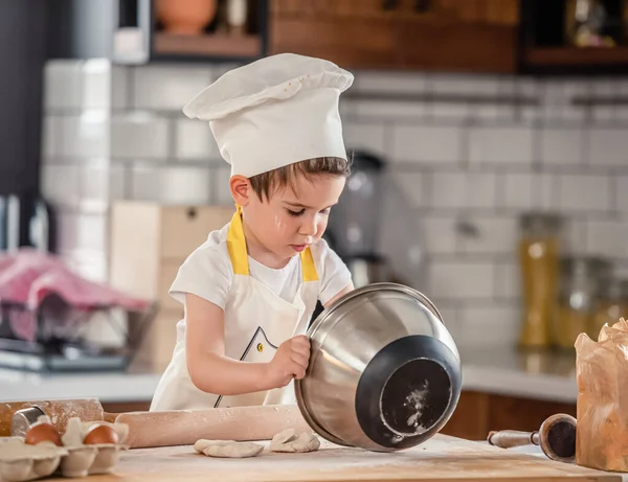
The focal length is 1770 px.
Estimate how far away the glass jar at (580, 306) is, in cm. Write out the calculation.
Endpoints: (578, 256), (570, 349)
True size ≈ 26.3 cm
Size in the image = √((578 − 570)² + (349 − 256)²) = 93 px
Distance from the camera = focal length × true size / size in the image = 1770 × 26.3 / 93 = 500.5 cm
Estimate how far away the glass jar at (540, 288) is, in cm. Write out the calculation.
Endpoints: (542, 212), (532, 348)
True size ≈ 38.5 cm
Size in the image = √((542 − 532)² + (348 − 212)²) = 136 px
Distance from the camera = focal length × true size / size in the image = 1770 × 38.5 / 136 = 501.1 cm
